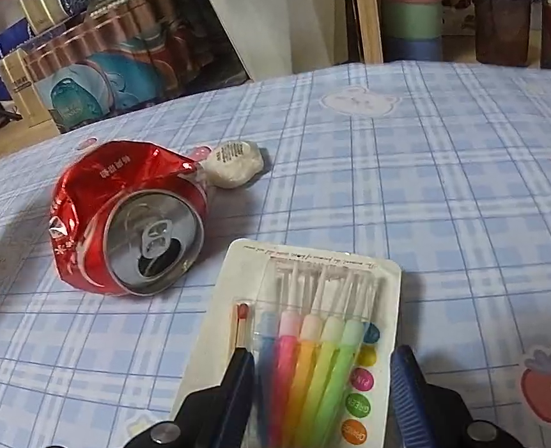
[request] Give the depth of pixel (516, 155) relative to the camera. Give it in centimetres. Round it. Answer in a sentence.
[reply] From where the picture was taken, pixel (516, 155) is about 22 cm away.
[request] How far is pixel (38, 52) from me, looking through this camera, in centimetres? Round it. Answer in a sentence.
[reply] Pixel (38, 52) sits 41 cm from the camera.
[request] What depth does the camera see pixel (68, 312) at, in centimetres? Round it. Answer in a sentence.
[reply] The distance between the lens and pixel (68, 312) is 20 cm.
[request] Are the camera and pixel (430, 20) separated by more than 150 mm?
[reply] yes
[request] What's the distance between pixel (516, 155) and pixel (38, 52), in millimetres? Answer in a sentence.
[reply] The vector from pixel (516, 155) to pixel (38, 52) has a length of 536 mm.
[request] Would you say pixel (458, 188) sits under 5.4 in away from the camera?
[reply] no
